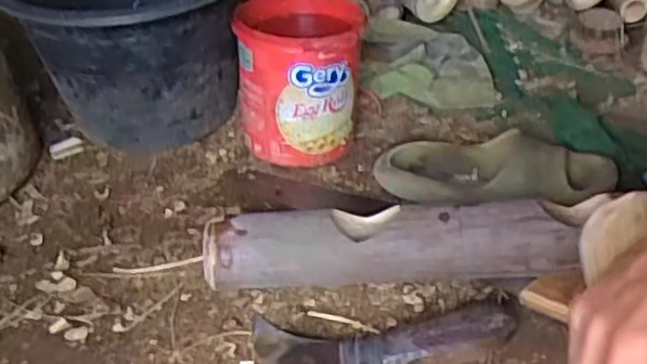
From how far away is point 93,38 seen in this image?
719 millimetres

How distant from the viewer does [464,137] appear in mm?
868

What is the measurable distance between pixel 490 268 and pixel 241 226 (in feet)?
0.715

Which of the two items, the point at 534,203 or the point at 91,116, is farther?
the point at 91,116

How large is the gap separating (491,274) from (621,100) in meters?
0.430

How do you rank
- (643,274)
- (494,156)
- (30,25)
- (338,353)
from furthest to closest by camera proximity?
1. (494,156)
2. (30,25)
3. (338,353)
4. (643,274)

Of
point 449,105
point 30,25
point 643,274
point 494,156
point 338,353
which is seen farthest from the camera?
point 449,105

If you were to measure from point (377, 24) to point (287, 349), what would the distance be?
21.81 inches

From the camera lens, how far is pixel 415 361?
58.4cm

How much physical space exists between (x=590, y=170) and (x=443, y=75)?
0.868 feet

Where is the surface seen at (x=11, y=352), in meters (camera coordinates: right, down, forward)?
(-0.259, 0.142, 0.621)

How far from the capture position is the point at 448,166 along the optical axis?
2.623ft

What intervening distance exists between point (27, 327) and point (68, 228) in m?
0.134

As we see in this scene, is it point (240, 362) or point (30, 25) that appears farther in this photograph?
point (30, 25)

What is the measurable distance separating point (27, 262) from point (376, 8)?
0.585m

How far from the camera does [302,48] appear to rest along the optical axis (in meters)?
0.724

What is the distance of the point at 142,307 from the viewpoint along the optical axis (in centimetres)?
66.2

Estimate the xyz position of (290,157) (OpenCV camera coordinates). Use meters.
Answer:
(-0.036, -0.027, 0.806)

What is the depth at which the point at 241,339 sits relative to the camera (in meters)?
0.626

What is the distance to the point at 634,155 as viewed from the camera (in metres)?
0.809

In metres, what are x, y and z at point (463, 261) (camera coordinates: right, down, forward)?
(0.119, 0.068, 0.623)

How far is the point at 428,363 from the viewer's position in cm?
59.6

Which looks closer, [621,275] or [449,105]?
[621,275]
